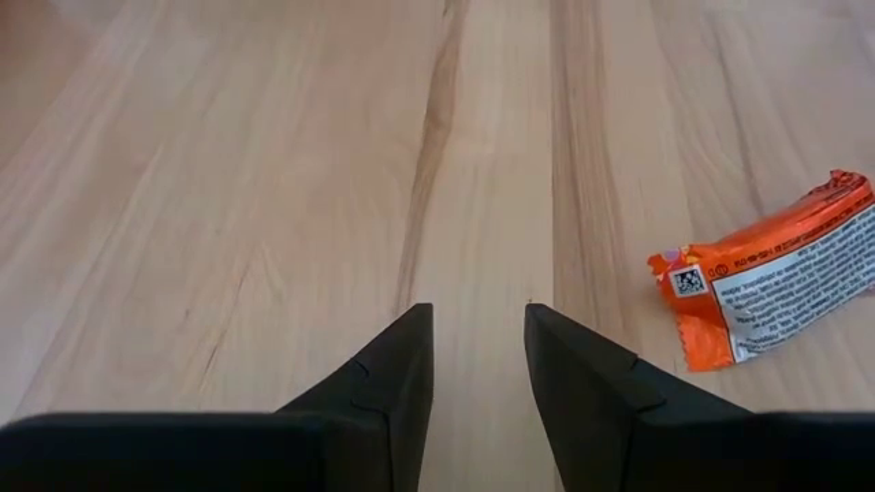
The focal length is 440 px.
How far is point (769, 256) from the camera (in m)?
0.124
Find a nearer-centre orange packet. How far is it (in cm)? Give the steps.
Location: (748, 286)
Opposite edges: (755, 224), (803, 327)
Size in the image = √((803 − 755)² + (327 − 224)²) = 114 px
Real size ≈ 3.2 cm
Depth = focal length × real size ÷ size in the image = 440 × 3.2 ÷ 114 = 12.4 cm
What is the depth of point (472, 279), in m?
0.137
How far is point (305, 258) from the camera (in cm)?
13.8
